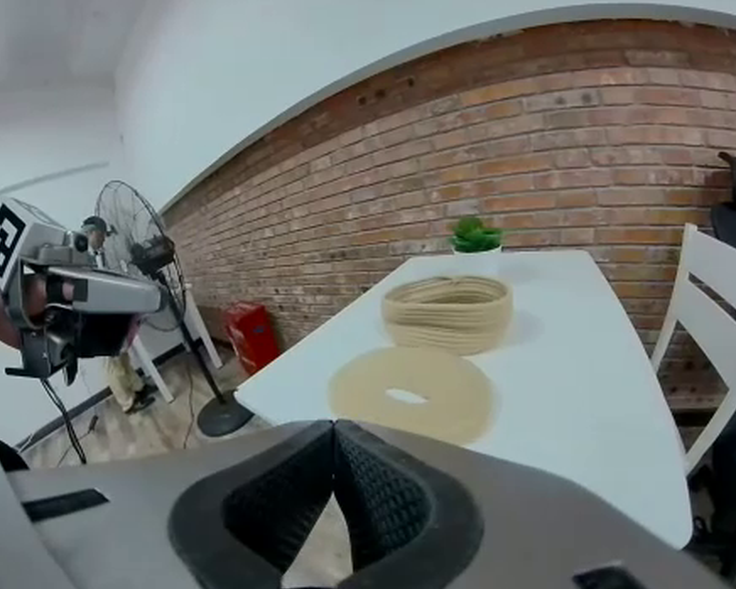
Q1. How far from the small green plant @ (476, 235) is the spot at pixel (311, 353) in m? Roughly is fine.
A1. 0.43 m

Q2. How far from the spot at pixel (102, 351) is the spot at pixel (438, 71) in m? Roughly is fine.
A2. 1.09 m

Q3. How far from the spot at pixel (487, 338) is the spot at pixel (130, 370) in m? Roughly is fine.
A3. 2.63 m

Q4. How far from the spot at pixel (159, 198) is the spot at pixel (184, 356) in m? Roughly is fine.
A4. 1.70 m

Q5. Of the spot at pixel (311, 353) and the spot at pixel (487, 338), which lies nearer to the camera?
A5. the spot at pixel (487, 338)

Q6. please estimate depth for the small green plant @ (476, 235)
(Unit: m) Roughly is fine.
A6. 0.54 m

